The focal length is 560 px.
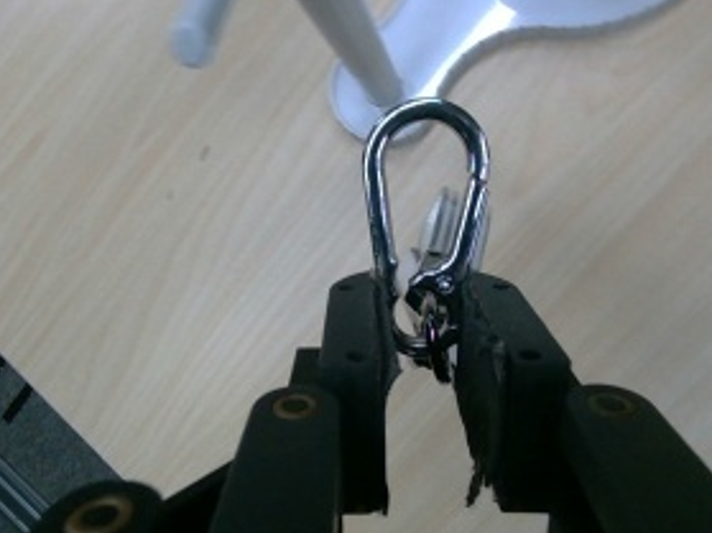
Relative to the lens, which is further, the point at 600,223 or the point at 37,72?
the point at 37,72

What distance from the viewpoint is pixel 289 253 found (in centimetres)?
32.0

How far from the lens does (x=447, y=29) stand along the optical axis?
0.933ft

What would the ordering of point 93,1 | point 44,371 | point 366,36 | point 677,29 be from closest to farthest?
point 366,36, point 677,29, point 93,1, point 44,371

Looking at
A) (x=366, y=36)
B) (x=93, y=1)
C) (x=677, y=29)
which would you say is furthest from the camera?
(x=93, y=1)

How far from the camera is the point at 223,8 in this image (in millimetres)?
100

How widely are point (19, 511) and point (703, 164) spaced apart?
141.0 centimetres

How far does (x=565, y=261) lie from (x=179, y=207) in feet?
0.73

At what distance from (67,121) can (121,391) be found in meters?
0.17

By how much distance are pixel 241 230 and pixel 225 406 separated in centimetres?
10.6

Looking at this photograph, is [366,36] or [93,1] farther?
[93,1]

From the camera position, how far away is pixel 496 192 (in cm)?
29.4

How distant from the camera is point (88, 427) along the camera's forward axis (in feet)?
1.17

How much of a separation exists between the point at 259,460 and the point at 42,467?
1.35 m

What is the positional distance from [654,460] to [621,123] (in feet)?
0.85

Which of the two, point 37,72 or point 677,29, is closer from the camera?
point 677,29

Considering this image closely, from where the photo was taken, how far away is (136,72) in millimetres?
336

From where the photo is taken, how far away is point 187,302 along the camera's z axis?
13.19 inches

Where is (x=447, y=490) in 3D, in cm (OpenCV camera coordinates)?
(5.2, 12.6, 30.6)

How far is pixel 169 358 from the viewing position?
13.37 inches

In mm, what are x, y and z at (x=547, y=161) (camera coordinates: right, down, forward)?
(101, -55, 288)

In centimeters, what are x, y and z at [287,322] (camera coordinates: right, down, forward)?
(-3.9, 3.3, 32.2)

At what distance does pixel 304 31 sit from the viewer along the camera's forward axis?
1.026 ft
